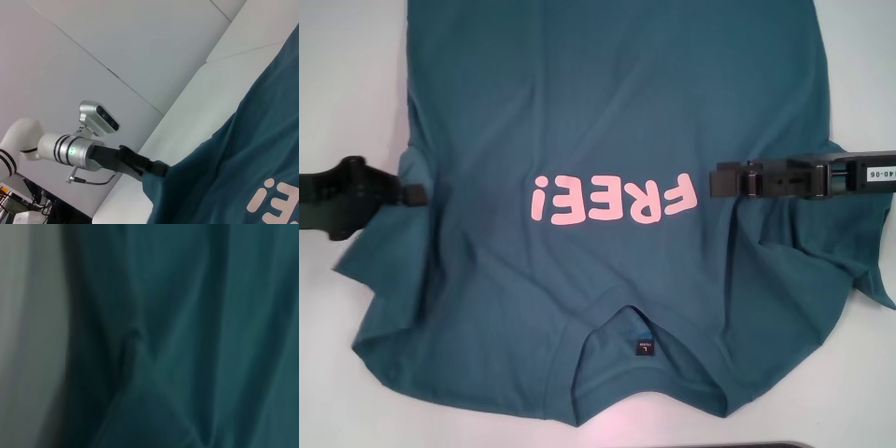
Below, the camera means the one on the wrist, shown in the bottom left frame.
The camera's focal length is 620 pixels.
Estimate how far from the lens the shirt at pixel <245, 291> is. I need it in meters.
Around 0.403 meters

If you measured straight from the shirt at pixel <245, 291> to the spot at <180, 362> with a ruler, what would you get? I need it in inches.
Around 4.4 inches

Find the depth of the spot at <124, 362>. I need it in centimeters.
Around 24.6 centimeters

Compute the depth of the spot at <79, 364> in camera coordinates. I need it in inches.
Around 9.6 inches

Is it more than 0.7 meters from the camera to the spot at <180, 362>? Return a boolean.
False

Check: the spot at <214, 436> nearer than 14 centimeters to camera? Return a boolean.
False

